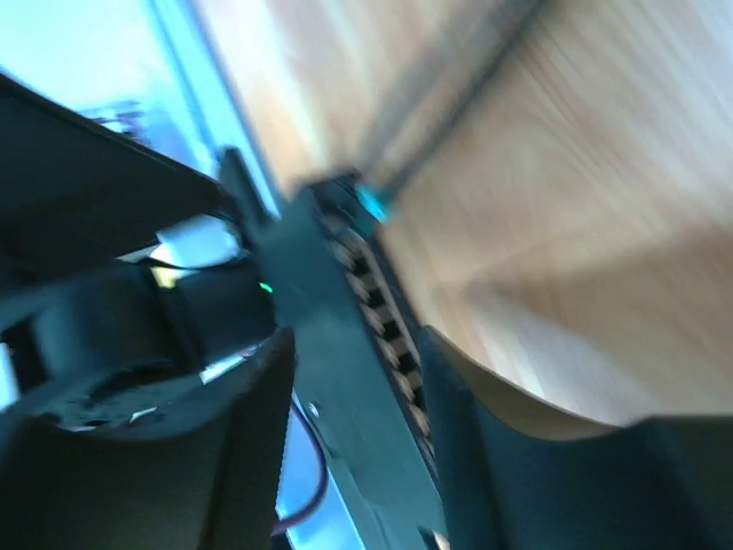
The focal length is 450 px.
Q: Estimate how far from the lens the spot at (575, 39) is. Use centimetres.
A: 10
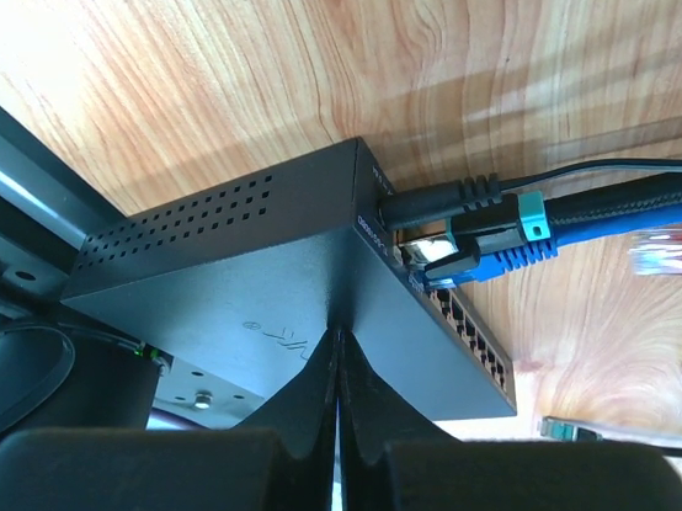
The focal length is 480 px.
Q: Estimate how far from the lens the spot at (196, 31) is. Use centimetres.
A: 9
